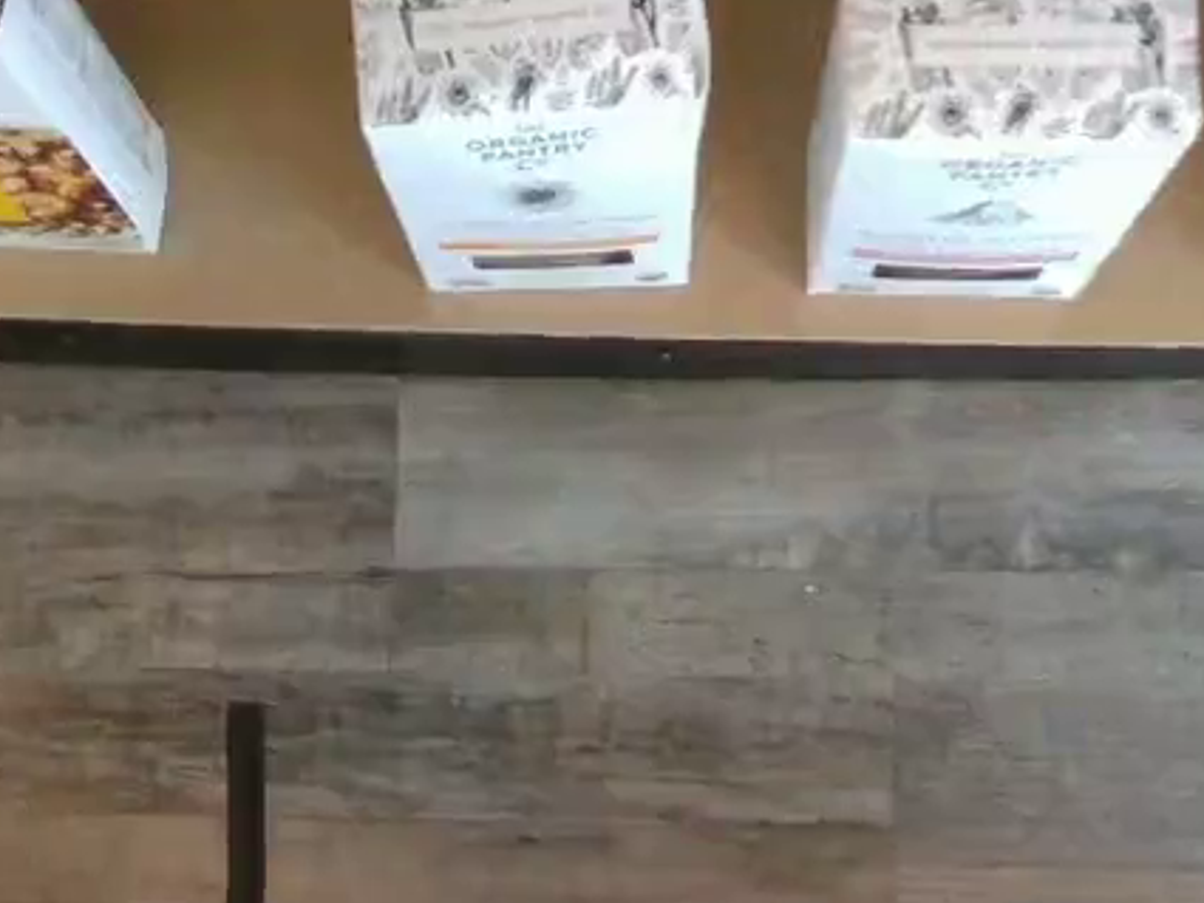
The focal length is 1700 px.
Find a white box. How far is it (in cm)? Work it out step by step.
Location: (534, 111)
Edge pixels: (366, 137), (701, 137)
Size in the image = 701 - 366 = 335 px
Actual size ≈ 12.1 cm
Distance from the camera = focal length · actual size / size in the image = 1700 · 12.1 / 335 = 61.4 cm
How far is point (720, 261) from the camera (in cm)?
77.9
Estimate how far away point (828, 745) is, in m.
0.823
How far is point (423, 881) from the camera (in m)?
0.828
